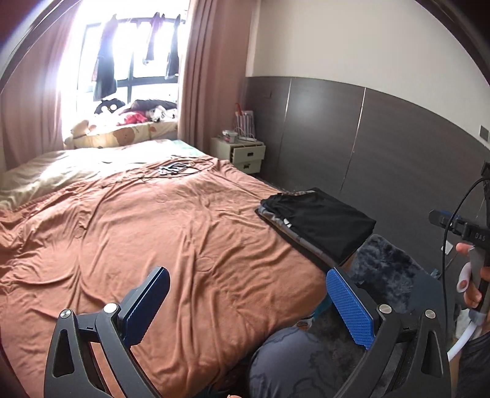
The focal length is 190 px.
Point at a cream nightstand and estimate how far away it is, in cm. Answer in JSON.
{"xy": [245, 155], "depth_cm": 169.3}
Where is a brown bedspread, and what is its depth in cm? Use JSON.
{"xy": [97, 223], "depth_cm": 51.0}
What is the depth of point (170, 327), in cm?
30.1
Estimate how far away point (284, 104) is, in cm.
148.8
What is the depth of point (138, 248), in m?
0.464
